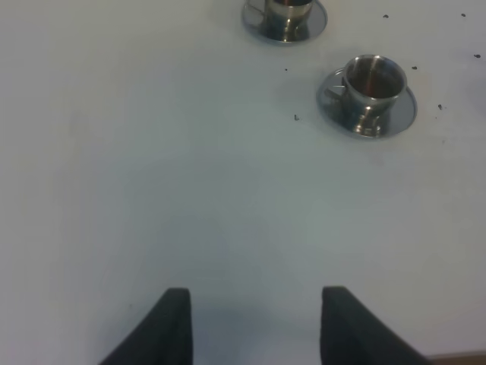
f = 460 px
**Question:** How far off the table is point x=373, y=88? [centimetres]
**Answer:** 2.5

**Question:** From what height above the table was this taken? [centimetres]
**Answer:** 34.0

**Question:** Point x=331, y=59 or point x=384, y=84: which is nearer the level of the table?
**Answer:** point x=331, y=59

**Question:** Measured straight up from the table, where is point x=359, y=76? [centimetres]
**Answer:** 3.0

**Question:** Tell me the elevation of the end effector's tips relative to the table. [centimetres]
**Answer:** 21.9

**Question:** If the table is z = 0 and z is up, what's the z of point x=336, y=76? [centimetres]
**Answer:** 1.8

